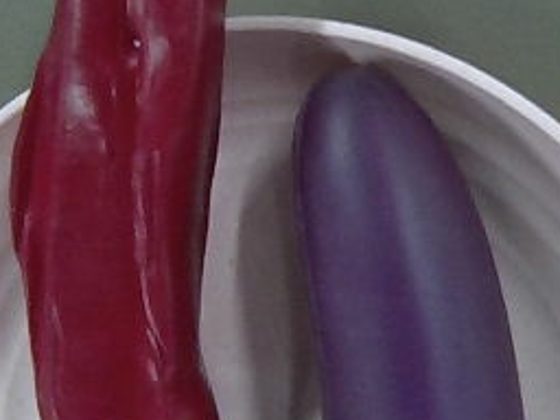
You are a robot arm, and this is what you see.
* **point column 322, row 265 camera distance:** 197 millimetres
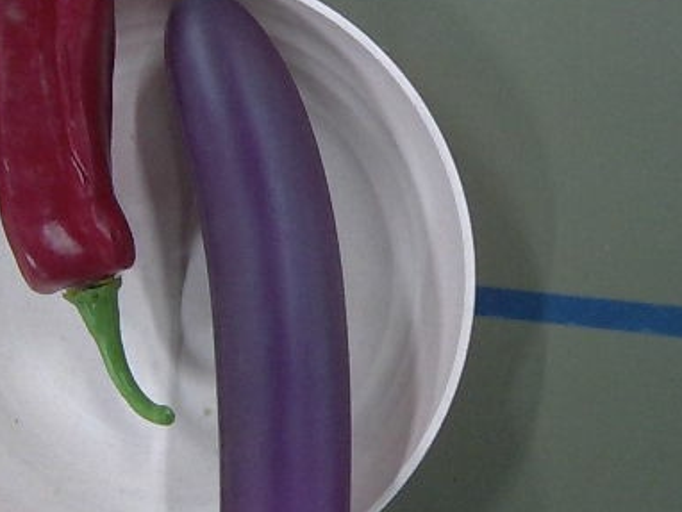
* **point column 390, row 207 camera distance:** 268 millimetres
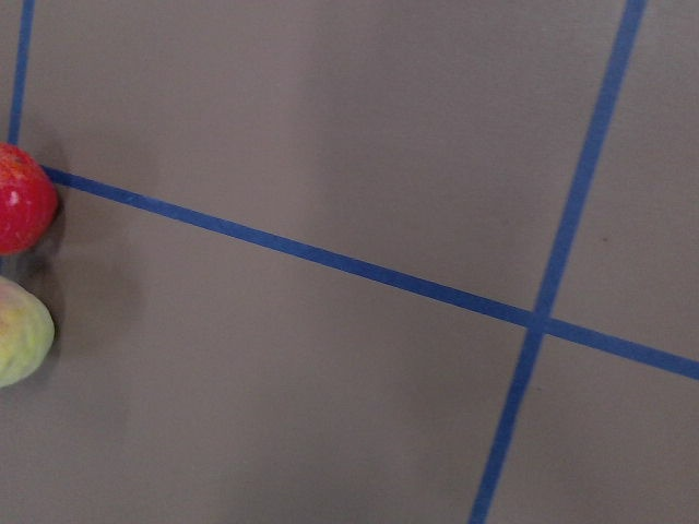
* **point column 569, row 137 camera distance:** 284 millimetres
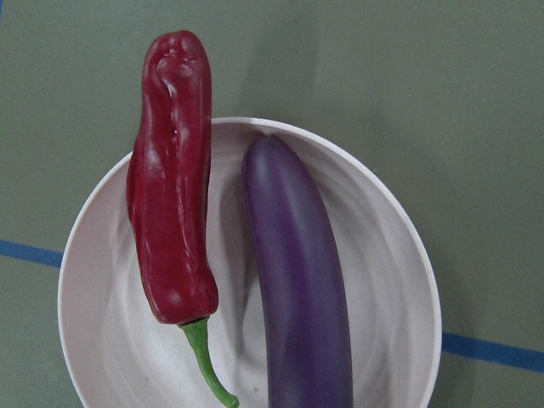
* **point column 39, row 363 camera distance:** 260 millimetres
